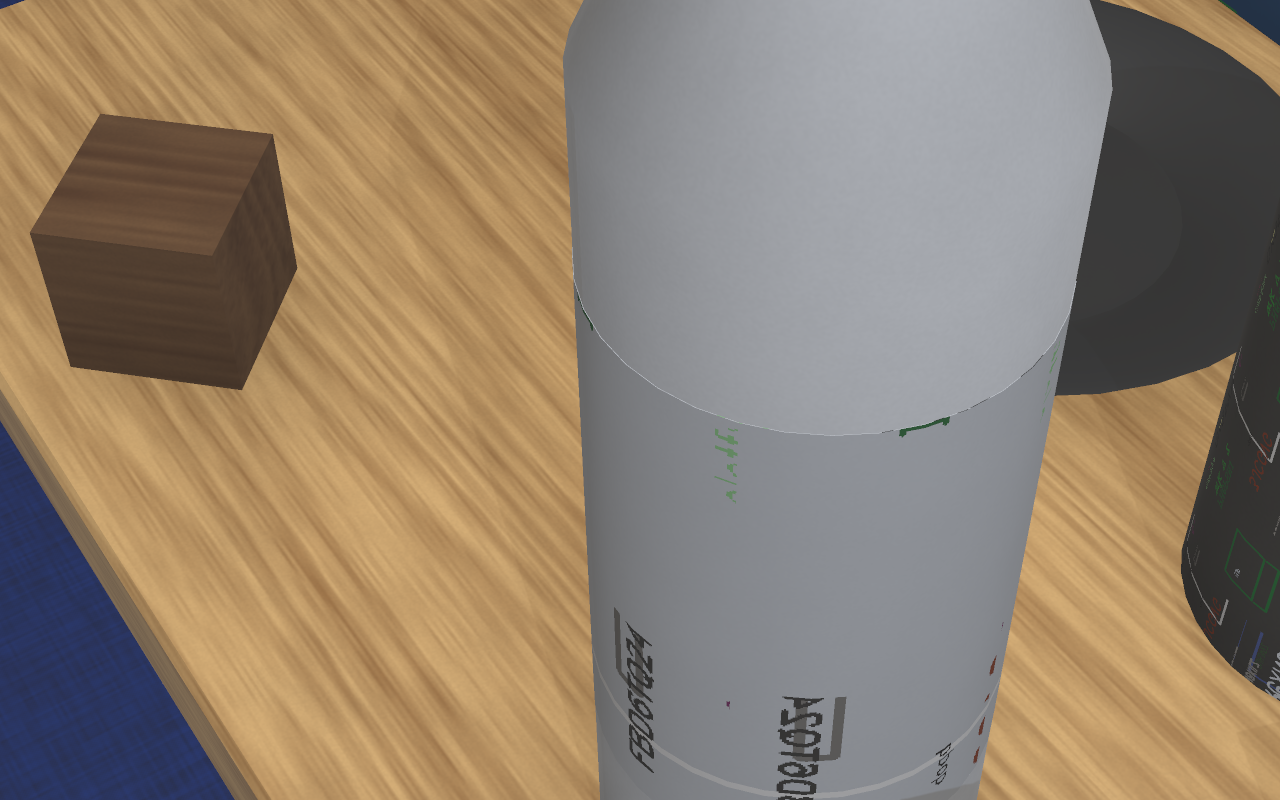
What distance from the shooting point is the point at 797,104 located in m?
0.255

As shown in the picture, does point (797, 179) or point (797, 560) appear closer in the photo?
point (797, 179)

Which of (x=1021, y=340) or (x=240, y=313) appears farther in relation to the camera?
(x=240, y=313)

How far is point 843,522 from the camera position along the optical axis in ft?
0.987

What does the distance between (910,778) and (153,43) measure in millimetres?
351

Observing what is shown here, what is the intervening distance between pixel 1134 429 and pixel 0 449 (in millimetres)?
1011

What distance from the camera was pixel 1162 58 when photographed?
22.33 inches

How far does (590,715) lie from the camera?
0.436 m

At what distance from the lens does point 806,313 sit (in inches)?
10.66

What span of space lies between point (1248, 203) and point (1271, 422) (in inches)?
5.97

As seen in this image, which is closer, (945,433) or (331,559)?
(945,433)

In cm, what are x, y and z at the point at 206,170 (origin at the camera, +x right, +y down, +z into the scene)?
(-10.3, -5.5, 49.2)

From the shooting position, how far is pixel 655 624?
1.099 feet

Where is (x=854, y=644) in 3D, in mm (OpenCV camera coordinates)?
(34, 38, 323)

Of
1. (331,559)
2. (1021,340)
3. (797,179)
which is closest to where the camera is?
(797,179)

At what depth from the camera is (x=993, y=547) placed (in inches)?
12.70

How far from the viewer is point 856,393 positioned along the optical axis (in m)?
0.281

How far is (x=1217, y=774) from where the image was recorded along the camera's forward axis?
0.424 meters

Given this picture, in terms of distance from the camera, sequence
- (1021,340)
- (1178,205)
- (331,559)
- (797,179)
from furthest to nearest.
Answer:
(1178,205)
(331,559)
(1021,340)
(797,179)

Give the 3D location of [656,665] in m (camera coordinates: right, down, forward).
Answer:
(0.003, 0.044, 0.343)

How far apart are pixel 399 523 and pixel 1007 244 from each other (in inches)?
9.19

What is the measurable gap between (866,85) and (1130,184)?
1.016ft

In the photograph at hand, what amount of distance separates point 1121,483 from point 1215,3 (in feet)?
0.640
